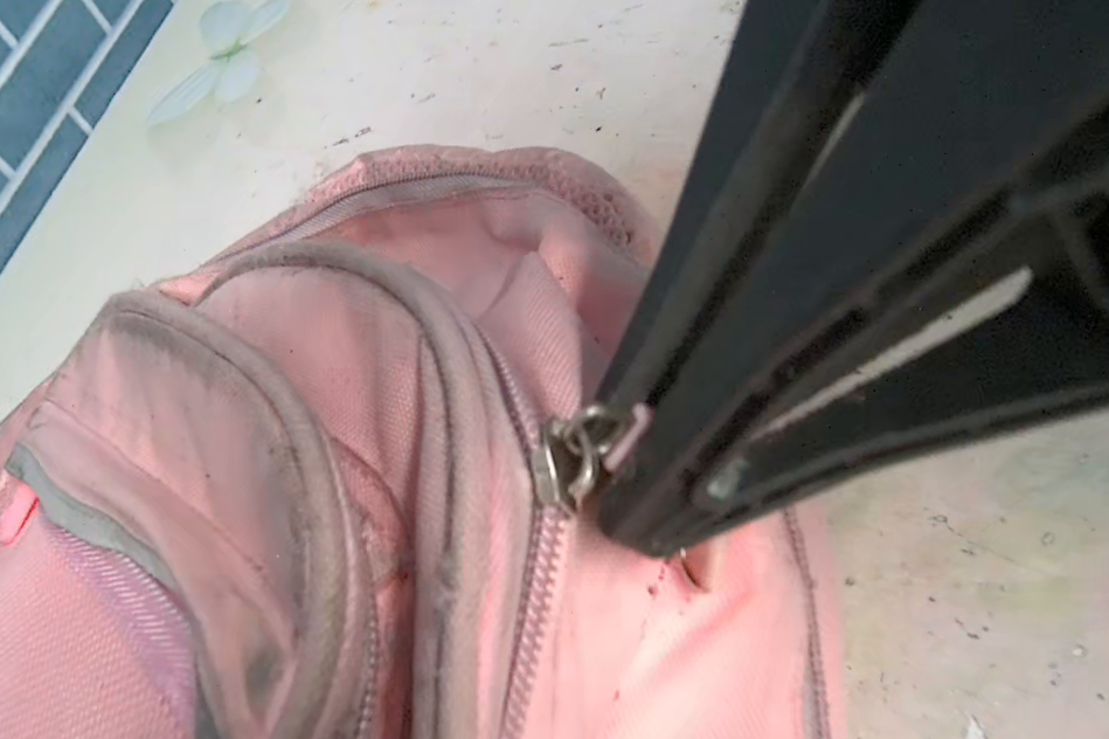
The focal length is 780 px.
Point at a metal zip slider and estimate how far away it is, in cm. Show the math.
Location: (576, 441)
Edge pixels: (552, 506), (595, 405)
Size in the image = √((595 − 552)² + (506 − 405)²) = 110 px
Actual size ≈ 1.5 cm
Depth = focal length × actual size ÷ size in the image = 780 × 1.5 ÷ 110 = 10.6 cm
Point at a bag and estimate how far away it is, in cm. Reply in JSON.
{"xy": [124, 607], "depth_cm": 18.1}
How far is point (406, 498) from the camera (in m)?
0.12
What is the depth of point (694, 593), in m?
0.13
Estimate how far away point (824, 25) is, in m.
0.08
